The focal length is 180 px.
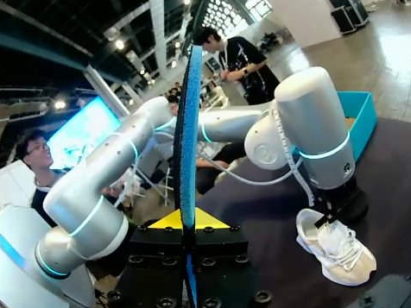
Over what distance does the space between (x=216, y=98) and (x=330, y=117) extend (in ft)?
9.64

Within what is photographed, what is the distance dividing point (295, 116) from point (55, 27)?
5.42 m

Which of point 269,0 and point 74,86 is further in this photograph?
point 74,86

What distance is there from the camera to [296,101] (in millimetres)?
212

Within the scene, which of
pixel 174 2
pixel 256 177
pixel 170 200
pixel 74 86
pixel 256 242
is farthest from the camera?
pixel 74 86

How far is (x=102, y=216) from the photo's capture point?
304 millimetres

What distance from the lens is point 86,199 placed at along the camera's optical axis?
29.5 cm

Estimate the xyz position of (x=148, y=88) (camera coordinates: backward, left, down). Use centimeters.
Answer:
(-683.4, 233.1, -268.4)

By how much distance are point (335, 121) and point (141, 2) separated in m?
6.08

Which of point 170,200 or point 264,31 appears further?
point 264,31

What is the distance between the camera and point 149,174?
2704mm

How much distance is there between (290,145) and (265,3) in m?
6.81

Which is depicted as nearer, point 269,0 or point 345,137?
point 345,137

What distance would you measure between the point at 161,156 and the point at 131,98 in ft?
15.74

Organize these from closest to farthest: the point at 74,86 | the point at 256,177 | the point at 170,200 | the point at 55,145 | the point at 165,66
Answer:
the point at 256,177
the point at 55,145
the point at 170,200
the point at 74,86
the point at 165,66

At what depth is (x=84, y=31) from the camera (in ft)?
11.82

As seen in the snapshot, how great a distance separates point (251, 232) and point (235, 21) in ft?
24.79

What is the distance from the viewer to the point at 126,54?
621.3cm

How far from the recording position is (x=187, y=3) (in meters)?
5.21

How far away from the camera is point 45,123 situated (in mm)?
4558

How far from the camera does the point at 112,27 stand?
4052mm

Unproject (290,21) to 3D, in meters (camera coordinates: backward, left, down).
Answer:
(-4.167, -2.828, -4.082)

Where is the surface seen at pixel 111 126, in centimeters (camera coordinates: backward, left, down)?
(-169.7, 98.3, -28.0)
